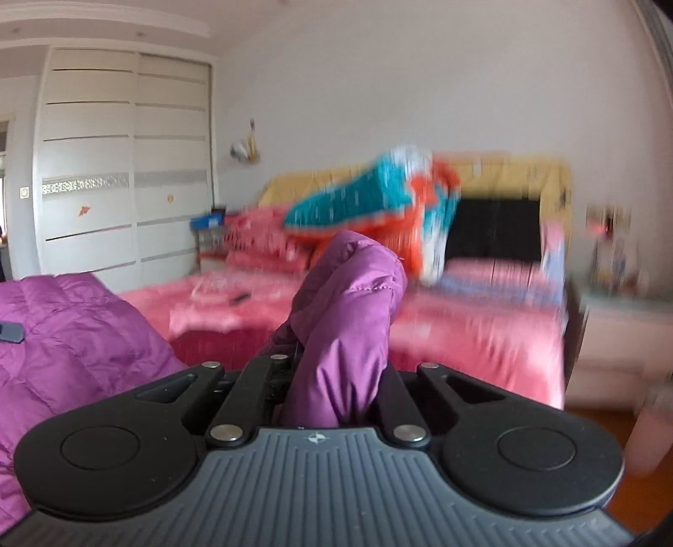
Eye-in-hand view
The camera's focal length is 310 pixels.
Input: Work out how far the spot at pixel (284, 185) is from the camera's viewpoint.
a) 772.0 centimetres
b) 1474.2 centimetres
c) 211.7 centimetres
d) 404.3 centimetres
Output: c
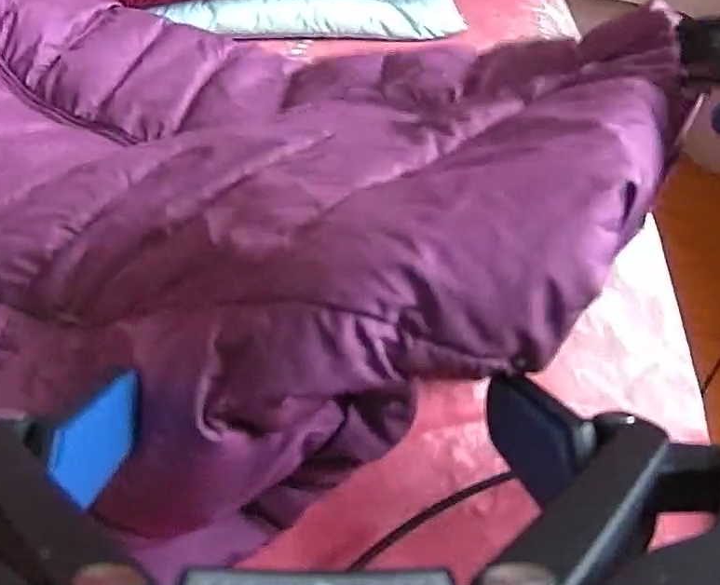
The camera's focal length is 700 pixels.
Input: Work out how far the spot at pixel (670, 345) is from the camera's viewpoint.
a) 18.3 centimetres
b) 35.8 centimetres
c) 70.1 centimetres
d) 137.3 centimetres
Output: b
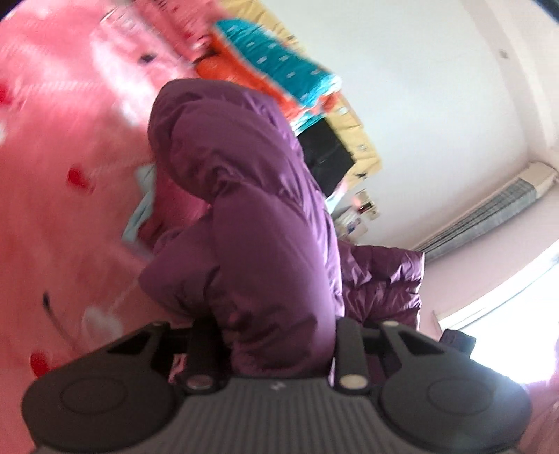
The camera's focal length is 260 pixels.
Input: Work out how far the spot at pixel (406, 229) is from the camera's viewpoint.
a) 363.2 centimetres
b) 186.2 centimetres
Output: b
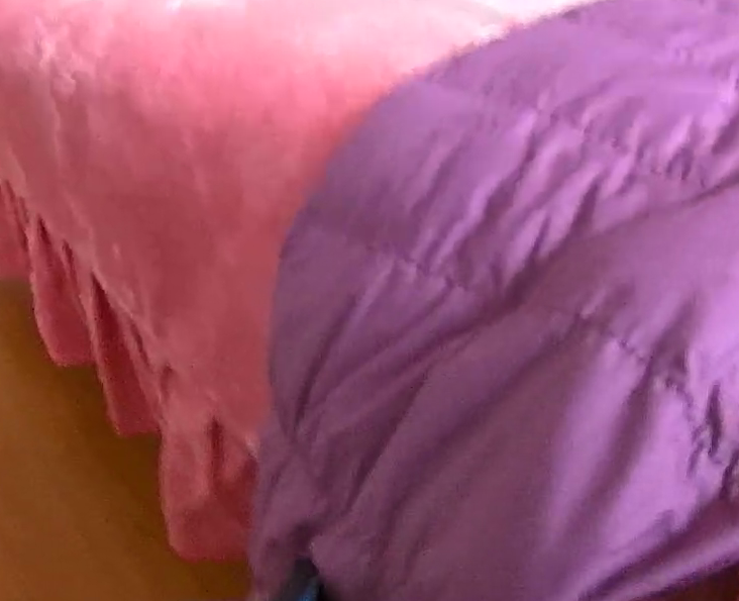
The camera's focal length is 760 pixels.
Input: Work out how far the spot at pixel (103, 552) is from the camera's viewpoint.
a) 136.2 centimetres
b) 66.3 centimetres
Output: b
